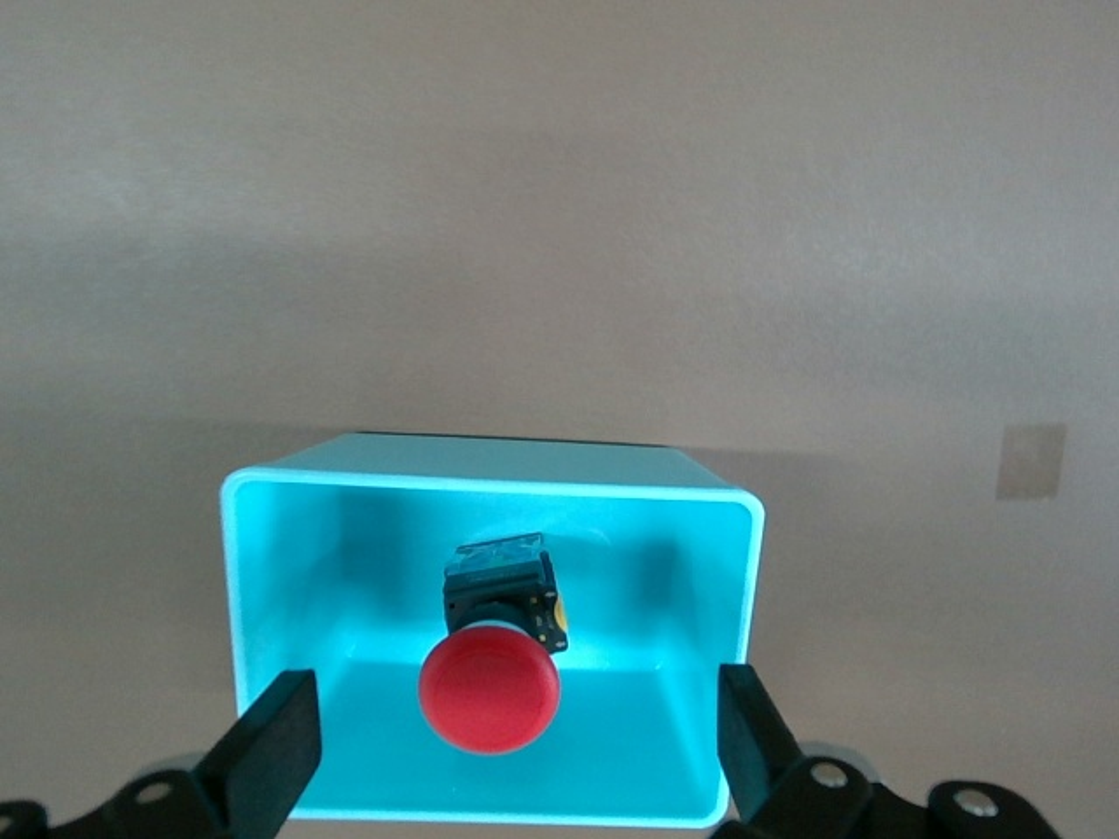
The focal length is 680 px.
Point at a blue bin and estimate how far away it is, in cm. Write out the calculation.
Location: (490, 464)
Opposite edges: (231, 623), (745, 636)
Size in the image = sqrt((745 - 231)^2 + (636 - 623)^2) = 514 px
Actual size: about 14.1 cm
Depth = focal length * actual size / size in the image = 680 * 14.1 / 514 = 18.7 cm
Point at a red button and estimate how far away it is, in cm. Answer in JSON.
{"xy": [488, 691], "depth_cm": 18.1}
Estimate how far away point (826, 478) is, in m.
0.253
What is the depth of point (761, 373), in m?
0.243
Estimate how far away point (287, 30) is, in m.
0.214
